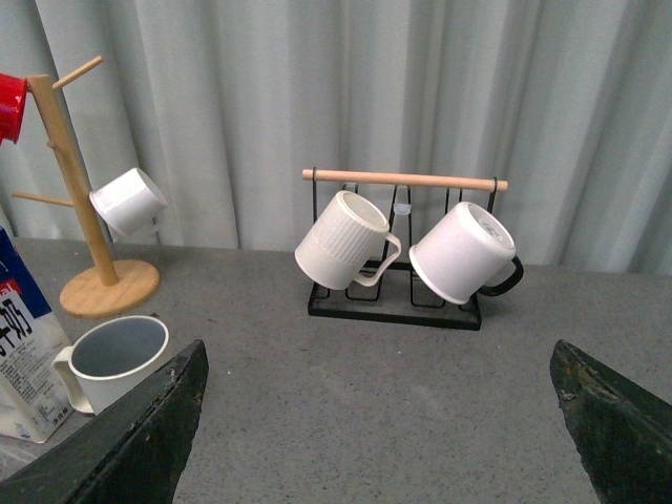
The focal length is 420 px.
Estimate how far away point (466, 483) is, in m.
0.36
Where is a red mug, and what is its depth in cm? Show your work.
Location: (13, 88)
Edge pixels: (13, 77), (13, 141)
Size in the image = 141 − 77 = 64 px
Physical size ≈ 6.5 cm
Depth = focal length × physical size / size in the image = 420 × 6.5 / 64 = 42.7 cm
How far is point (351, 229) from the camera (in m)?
0.47
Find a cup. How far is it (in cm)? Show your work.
Location: (351, 230)
Edge pixels: (323, 285), (378, 209)
Size in the image = √((378 − 323)² + (285 − 209)²) = 94 px
Physical size ≈ 11.3 cm
Depth = focal length × physical size / size in the image = 420 × 11.3 / 94 = 50.5 cm
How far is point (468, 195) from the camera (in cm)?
53.4
